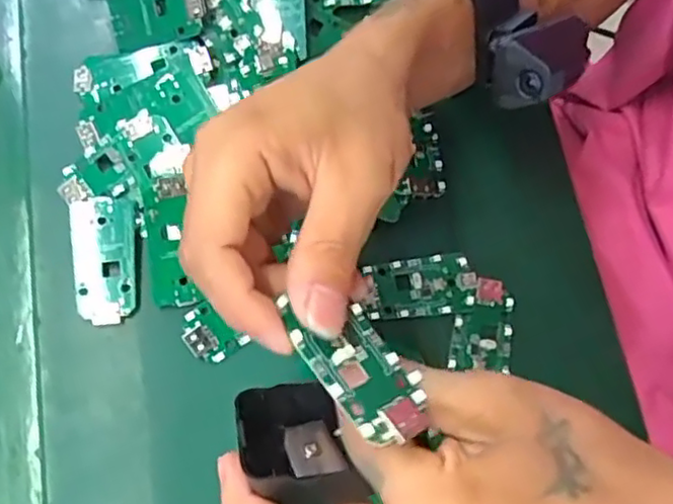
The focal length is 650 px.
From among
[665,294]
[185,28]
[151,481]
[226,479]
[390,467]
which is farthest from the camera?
[665,294]

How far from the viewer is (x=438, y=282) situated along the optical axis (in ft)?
1.13

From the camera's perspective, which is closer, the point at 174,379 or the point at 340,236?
the point at 340,236

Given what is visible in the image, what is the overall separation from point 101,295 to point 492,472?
0.683 ft

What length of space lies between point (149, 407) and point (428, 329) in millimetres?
145

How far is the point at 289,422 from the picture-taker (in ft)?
0.84

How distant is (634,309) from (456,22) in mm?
224

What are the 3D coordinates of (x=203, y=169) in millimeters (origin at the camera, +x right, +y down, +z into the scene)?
(-44, -27, 212)

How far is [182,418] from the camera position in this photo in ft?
1.03

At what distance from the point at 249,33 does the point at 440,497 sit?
0.852 ft

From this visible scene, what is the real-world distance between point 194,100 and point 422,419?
206mm

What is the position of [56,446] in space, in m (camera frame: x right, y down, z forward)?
(-0.134, 0.093, 0.308)

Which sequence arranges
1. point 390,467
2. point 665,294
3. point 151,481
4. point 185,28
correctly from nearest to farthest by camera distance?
point 390,467 → point 151,481 → point 185,28 → point 665,294

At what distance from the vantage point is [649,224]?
16.15 inches

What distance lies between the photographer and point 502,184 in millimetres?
365

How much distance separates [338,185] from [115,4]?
0.22 metres

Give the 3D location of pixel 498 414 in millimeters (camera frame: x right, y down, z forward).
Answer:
(54, 54, 219)

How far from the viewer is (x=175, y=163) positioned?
0.33 metres

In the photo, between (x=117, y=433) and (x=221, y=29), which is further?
(x=221, y=29)

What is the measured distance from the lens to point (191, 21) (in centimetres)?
34.0

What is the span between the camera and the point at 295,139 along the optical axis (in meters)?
0.22

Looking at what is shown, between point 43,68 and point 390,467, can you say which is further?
point 43,68

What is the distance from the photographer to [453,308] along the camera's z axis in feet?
1.12
